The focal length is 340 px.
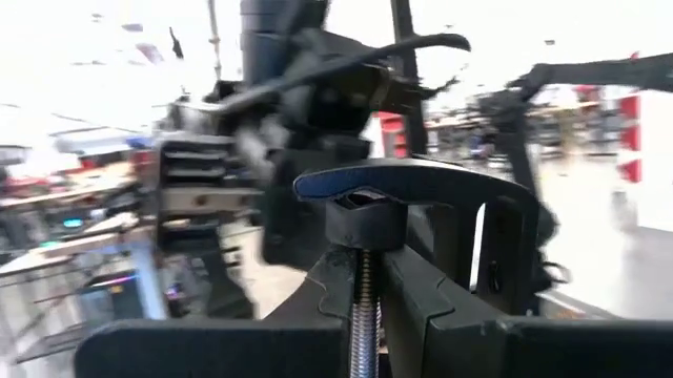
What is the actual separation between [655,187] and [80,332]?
175.96 inches

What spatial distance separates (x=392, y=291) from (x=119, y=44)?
193.66 inches

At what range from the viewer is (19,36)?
3662mm

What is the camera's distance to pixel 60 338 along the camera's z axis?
2.340m

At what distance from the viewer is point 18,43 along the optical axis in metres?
3.665

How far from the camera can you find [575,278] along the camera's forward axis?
2164mm

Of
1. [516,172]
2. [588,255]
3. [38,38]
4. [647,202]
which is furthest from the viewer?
[38,38]

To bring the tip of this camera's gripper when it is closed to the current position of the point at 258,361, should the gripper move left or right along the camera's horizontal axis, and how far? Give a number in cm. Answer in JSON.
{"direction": "left", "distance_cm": 1.9}

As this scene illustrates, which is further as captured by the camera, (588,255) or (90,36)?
(90,36)

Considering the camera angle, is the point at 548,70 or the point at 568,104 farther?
the point at 568,104

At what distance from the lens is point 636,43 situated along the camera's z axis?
275.4cm

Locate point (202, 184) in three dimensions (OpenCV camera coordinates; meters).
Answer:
(-0.064, -0.004, 0.159)

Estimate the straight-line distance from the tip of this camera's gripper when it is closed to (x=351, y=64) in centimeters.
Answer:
11.6

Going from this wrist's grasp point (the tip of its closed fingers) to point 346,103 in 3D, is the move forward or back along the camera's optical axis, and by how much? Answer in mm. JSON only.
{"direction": "forward", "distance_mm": 89}

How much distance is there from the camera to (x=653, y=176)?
269.9cm

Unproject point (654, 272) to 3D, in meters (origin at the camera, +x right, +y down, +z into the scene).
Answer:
(1.965, 0.503, 2.097)

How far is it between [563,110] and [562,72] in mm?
4242

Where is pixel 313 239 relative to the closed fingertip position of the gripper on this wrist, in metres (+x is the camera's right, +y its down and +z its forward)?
(-0.022, 0.005, 0.057)

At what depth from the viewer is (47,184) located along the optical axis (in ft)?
12.882

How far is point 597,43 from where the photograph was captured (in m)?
3.075

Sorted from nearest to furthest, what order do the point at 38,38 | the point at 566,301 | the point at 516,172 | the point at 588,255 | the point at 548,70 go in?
1. the point at 548,70
2. the point at 516,172
3. the point at 566,301
4. the point at 588,255
5. the point at 38,38

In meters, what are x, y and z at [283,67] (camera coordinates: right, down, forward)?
(-0.037, -0.083, 0.227)

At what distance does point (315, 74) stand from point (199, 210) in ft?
0.306

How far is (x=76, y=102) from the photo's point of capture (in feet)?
12.833

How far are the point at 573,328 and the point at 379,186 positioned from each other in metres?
0.057

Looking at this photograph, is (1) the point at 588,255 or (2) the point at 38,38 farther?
(2) the point at 38,38

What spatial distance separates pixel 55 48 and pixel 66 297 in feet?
9.324
